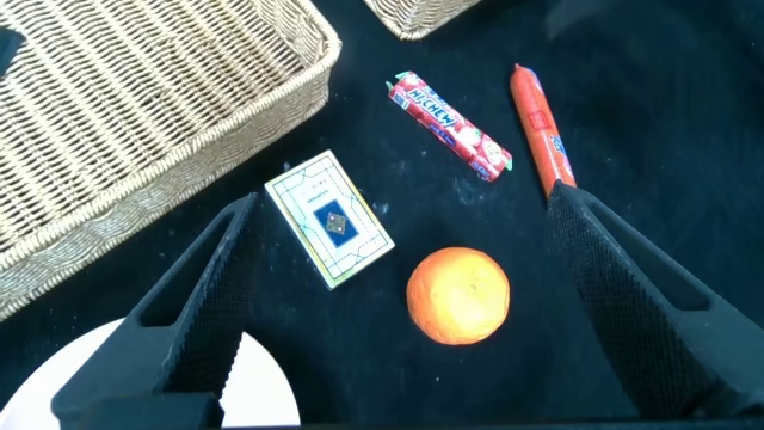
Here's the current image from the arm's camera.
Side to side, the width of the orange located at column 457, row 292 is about 2.7 in.
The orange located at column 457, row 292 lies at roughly 9.9 in from the camera.
